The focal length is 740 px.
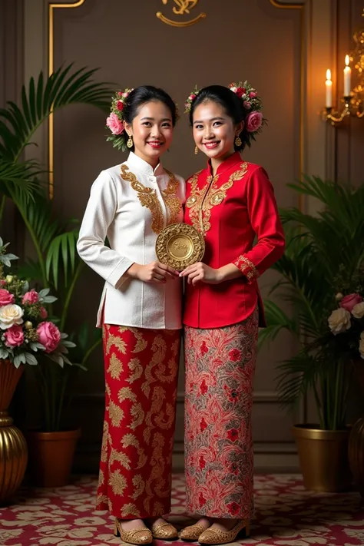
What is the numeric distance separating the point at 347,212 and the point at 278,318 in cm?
65

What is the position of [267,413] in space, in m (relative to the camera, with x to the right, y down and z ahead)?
(0.49, 0.80, 4.20)

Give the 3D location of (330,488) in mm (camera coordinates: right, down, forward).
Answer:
(749, 1084, 3725)

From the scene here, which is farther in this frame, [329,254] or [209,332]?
[329,254]

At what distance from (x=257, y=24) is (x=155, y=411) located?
242cm

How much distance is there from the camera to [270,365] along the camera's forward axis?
4.21m

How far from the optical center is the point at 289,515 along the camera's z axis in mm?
3191

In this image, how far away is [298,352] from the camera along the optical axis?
420 centimetres

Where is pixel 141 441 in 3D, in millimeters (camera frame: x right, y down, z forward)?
(-152, 635, 2791)

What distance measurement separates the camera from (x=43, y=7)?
412 cm

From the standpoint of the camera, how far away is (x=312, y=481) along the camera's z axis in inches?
148

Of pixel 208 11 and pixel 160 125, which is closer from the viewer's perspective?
pixel 160 125

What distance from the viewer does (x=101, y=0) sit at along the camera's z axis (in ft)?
13.7

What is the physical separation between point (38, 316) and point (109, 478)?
3.28ft

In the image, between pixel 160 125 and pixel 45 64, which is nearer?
pixel 160 125

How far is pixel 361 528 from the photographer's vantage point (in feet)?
9.85

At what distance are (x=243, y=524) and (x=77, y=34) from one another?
2.79m

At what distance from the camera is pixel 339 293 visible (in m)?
3.62

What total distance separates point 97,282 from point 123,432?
1.56 m

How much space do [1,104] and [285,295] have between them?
6.31 feet

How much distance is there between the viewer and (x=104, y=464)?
9.61 ft
